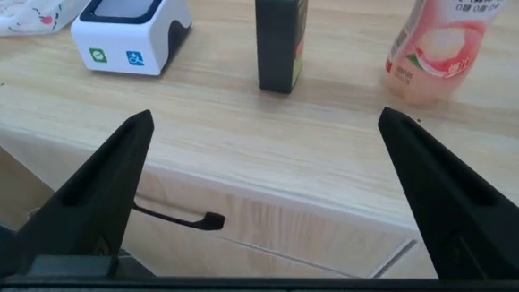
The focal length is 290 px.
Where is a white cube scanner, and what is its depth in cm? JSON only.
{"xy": [131, 26], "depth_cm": 29.4}
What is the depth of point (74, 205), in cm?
7.8
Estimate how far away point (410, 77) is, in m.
0.256
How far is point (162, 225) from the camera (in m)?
0.428
